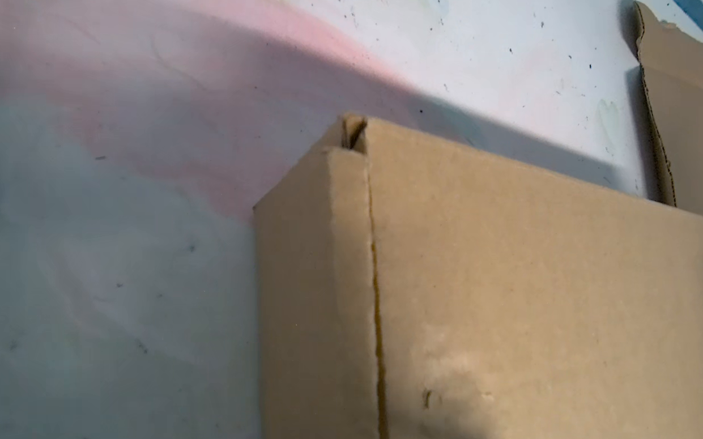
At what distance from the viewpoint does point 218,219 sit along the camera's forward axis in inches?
4.65

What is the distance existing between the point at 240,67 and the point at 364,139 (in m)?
0.07

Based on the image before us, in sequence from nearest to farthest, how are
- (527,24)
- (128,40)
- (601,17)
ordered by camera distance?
(128,40) < (527,24) < (601,17)

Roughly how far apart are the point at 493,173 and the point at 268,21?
9.0 cm

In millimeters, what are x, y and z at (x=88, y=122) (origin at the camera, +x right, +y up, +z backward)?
(-67, 22, -107)

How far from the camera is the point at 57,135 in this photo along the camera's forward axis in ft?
0.34

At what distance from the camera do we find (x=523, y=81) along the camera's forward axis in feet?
0.75

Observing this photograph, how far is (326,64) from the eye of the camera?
0.15 m

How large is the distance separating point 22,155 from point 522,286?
5.11 inches

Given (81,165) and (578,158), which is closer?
(81,165)

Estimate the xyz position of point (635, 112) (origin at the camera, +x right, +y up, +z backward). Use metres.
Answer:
(0.243, 0.083, -0.323)

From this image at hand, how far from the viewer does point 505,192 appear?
0.11 m

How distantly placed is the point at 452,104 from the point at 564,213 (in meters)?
0.08

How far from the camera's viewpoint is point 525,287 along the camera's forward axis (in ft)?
0.34

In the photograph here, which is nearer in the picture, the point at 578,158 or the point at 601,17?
the point at 578,158

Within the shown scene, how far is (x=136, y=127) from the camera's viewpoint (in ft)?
0.37

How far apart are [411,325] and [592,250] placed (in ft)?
0.30

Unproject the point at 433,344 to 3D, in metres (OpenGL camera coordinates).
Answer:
(0.018, -0.027, -0.082)

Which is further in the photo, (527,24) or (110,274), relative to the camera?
(527,24)

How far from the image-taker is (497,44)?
22.0 cm

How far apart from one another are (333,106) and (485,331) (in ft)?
0.32

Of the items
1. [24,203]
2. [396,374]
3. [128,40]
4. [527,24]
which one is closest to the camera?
[396,374]

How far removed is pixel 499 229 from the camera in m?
0.10
